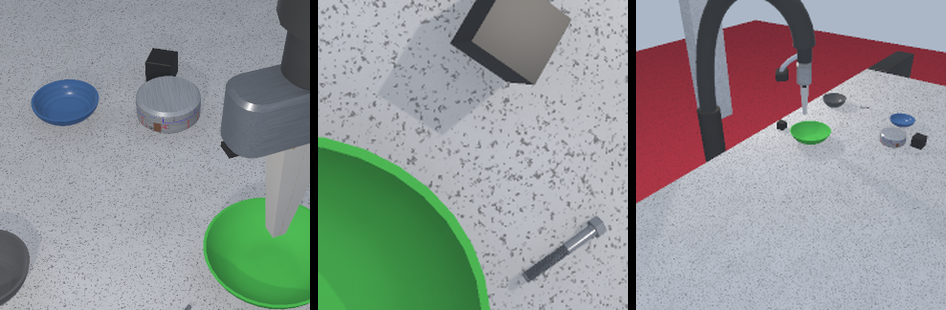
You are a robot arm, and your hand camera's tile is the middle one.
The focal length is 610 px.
Looking at this photo, would you say the bolt at pixel (x=566, y=248) is nearer to the camera than the cube at pixel (x=511, y=30)? Format: JSON

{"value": false}

Quick one: depth of the spot at (x=594, y=290)? (in millimeters) Format: JSON

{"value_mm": 255}

Depth of the spot at (x=508, y=276) from the viewer? (in millimeters) Format: JSON

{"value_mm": 241}

Depth of the spot at (x=452, y=155) from the viewer? (in millimeters) Format: JSON

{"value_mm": 226}

Please tell me the depth of the spot at (x=427, y=31) as seen from the camera. (in millimeters) Format: JSON

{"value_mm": 217}

Estimate the distance between the camera and the spot at (x=600, y=165). (in millimeters) Format: JSON

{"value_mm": 246}

